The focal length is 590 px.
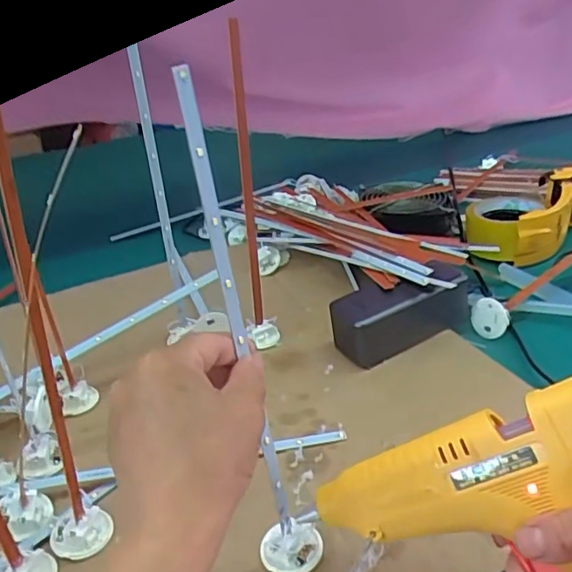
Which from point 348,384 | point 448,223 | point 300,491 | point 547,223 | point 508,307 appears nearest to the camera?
point 300,491

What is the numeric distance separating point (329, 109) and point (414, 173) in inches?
7.55

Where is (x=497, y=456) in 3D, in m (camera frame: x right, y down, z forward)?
(0.107, 0.086, 0.297)

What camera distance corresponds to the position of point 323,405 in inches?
19.75

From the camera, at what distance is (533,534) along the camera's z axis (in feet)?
0.918

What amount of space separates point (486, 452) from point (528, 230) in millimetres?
435

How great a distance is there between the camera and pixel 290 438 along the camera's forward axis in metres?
0.461

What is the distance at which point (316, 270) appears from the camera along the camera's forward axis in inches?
27.79

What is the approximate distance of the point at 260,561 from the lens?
0.373 meters

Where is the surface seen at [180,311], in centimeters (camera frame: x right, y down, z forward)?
(-10.5, 2.6, 58.6)

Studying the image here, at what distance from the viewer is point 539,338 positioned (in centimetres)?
57.6

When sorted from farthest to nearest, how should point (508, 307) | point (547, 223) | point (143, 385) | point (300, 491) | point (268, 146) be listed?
1. point (268, 146)
2. point (547, 223)
3. point (508, 307)
4. point (300, 491)
5. point (143, 385)

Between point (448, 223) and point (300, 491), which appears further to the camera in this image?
point (448, 223)

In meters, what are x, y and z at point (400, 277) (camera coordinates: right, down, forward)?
(0.109, -0.008, 0.560)

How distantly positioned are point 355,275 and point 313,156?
21.85 inches

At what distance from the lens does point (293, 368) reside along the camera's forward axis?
0.550 m

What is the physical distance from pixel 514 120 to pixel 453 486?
1.118 metres

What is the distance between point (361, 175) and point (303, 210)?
0.460m

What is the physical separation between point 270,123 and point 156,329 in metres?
0.644

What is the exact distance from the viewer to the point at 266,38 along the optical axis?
733mm

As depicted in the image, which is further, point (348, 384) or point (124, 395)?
point (348, 384)

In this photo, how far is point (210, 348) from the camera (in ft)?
0.954

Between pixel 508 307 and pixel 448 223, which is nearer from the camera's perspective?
pixel 508 307
